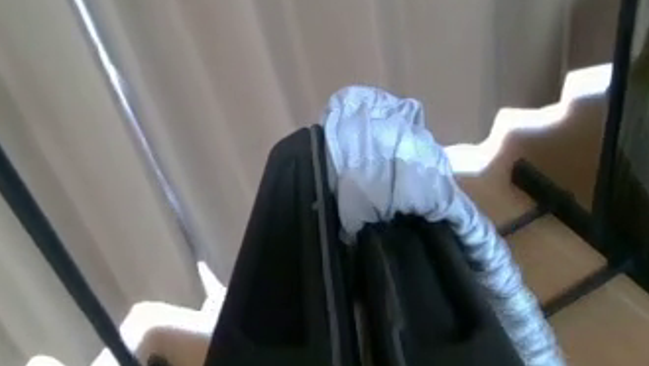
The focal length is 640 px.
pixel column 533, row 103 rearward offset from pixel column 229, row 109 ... 337 millimetres
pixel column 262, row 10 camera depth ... 864 millimetres
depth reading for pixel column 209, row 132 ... 935 millimetres
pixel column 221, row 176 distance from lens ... 987 millimetres
